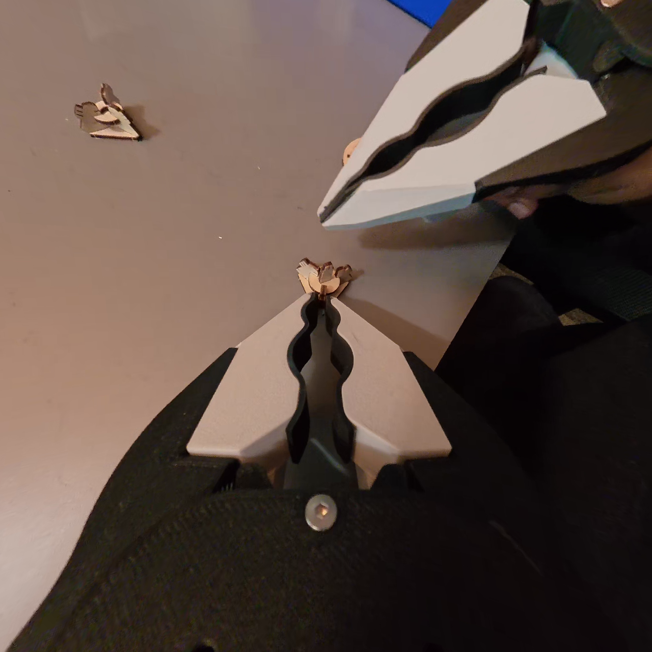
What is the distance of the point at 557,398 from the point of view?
5.74 inches

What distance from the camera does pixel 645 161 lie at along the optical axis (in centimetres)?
11.6

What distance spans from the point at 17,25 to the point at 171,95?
0.378 feet

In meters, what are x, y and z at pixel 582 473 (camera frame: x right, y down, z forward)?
(0.115, 0.066, 0.122)

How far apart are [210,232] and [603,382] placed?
0.757 ft

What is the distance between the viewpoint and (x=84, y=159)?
165mm

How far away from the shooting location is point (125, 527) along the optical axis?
2.02 inches

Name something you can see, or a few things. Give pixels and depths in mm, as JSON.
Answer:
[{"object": "small wooden assembly", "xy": [323, 278], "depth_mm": 149}, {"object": "worktop", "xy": [211, 176], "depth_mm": 175}]

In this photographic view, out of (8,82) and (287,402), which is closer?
(287,402)

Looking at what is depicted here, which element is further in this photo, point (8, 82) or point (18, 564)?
point (8, 82)

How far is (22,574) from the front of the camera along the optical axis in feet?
0.345

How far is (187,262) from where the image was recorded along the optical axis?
15.5 cm

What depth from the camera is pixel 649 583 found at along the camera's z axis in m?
0.097

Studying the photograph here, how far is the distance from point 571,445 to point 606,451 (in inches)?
0.47

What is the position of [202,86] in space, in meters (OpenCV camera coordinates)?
(-0.089, -0.173, 0.197)

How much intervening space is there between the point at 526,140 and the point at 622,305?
27.1cm

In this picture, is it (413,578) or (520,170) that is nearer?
(413,578)

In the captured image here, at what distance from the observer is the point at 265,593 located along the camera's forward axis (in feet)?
0.135
